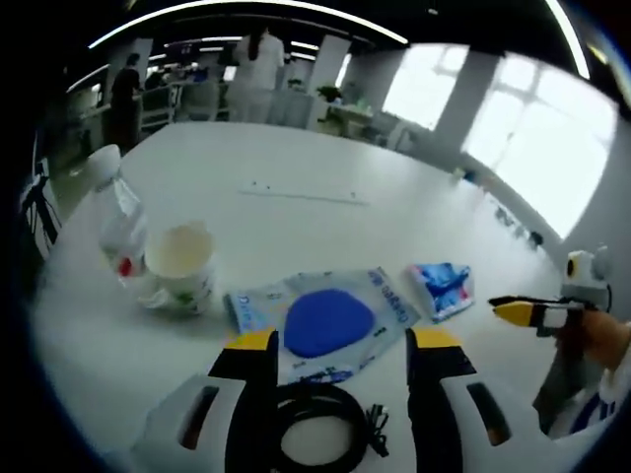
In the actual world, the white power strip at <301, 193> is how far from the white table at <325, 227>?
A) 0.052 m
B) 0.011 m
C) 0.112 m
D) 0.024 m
C) 0.112 m
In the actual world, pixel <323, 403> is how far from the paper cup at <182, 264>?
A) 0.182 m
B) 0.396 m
A) 0.182 m
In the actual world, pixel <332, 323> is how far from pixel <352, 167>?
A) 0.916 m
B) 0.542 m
B) 0.542 m
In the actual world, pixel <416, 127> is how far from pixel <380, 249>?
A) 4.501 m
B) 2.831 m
B) 2.831 m
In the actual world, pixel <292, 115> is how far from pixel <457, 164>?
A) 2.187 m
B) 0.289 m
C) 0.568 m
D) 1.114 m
A) 2.187 m
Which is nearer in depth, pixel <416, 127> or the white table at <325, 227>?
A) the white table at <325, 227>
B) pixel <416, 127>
A) the white table at <325, 227>
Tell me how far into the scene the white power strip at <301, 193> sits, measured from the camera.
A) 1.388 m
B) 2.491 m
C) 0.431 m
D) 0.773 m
C) 0.431 m
